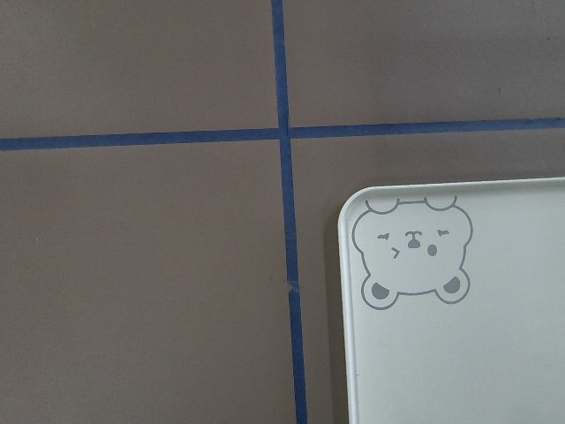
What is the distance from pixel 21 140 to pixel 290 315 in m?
0.272

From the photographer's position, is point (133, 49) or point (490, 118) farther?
point (490, 118)

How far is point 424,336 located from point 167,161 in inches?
10.88

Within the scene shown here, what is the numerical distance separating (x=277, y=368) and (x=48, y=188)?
0.248 m

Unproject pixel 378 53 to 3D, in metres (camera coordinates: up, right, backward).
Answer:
(0.146, 0.086, -0.372)

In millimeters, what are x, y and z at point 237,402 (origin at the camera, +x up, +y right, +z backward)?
(-163, -40, -356)

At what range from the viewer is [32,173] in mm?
342

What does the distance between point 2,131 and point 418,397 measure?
0.426 meters

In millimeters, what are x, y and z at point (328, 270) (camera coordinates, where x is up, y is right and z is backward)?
(-50, 41, -366)

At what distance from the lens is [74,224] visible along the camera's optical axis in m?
0.345

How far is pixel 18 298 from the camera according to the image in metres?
0.340

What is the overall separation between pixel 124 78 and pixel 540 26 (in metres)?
0.388

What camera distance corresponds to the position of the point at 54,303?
1.123 feet

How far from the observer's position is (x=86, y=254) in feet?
1.133

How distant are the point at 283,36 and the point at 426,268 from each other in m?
0.244

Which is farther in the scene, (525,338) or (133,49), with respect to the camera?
(525,338)

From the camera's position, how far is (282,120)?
0.363 metres

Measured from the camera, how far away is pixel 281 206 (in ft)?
1.188

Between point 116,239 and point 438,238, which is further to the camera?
point 438,238

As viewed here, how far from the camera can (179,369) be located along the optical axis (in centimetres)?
35.2

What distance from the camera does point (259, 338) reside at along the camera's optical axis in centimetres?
35.9
